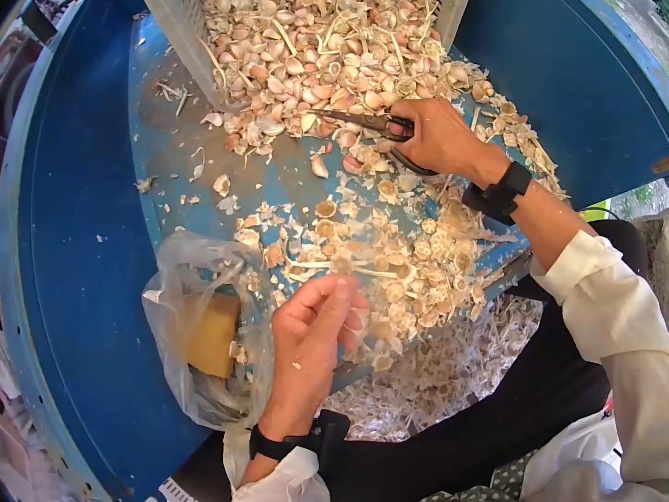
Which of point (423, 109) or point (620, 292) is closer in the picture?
point (620, 292)

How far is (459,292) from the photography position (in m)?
0.317

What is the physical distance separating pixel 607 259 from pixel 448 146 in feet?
0.635

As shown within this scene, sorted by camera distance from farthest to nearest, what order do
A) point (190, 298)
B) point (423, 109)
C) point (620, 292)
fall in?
point (190, 298) → point (423, 109) → point (620, 292)

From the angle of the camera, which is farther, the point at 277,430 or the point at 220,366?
the point at 220,366

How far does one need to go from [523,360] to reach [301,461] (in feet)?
1.075

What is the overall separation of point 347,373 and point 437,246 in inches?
7.48

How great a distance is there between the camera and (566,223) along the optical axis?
202 mm

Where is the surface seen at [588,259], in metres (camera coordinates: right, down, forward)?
(0.225, 0.006, 0.179)

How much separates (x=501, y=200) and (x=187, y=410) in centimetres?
38.6

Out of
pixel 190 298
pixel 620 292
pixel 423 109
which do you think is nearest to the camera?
pixel 620 292

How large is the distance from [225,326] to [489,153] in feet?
1.136

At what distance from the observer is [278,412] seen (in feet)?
0.684

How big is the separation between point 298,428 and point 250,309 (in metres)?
0.164

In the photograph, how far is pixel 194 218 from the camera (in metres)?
0.371

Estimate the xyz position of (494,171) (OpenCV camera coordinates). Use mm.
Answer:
(151, -77, 232)

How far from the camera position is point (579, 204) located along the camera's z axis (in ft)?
0.982

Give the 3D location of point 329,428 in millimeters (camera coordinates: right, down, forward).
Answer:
(-10, 178, 247)

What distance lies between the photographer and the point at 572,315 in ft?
0.662

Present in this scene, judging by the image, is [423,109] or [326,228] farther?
[326,228]

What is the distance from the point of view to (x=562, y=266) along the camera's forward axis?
196 millimetres

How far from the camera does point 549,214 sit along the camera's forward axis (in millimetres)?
210

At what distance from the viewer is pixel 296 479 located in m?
0.202
